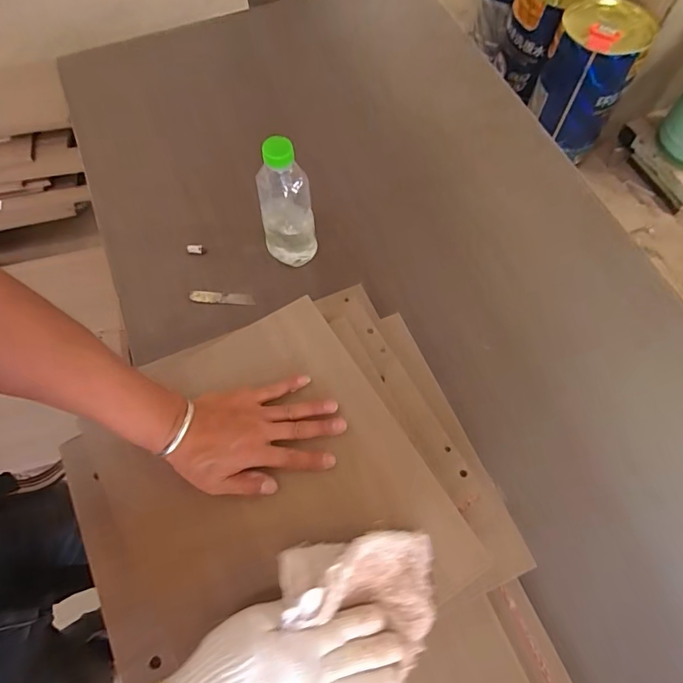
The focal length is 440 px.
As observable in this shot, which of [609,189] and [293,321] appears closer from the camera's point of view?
[293,321]

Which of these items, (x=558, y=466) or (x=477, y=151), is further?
(x=477, y=151)

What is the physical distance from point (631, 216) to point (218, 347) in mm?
1553

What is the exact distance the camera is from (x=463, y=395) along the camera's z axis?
0.701 m

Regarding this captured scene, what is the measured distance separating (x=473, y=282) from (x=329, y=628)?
55.0cm

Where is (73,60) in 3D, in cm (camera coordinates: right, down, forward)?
(-56.3, -58.7, 96.3)

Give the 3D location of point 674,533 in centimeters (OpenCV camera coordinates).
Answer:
(46.2, 26.8, 59.8)

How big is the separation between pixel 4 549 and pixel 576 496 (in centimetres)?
76.0

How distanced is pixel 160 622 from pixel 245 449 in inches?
7.23

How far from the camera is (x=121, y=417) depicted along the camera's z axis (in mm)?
392

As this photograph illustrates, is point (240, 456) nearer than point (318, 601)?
No

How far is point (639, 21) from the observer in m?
1.310

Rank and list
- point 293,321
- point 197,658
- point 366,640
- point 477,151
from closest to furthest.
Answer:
point 197,658, point 366,640, point 293,321, point 477,151

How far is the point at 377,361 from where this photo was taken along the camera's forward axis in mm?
551

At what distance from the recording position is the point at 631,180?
1564mm

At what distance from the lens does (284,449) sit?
0.454 metres

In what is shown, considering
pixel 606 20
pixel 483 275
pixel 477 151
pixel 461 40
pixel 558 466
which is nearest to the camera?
pixel 558 466

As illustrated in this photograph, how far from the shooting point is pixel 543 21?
1422 millimetres

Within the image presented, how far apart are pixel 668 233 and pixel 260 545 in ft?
5.515

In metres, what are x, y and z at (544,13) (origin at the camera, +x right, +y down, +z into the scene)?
(0.624, -1.001, 1.405)

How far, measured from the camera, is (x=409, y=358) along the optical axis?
1.888 ft

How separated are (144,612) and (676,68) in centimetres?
202.0

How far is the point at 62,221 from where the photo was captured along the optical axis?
142.3 cm
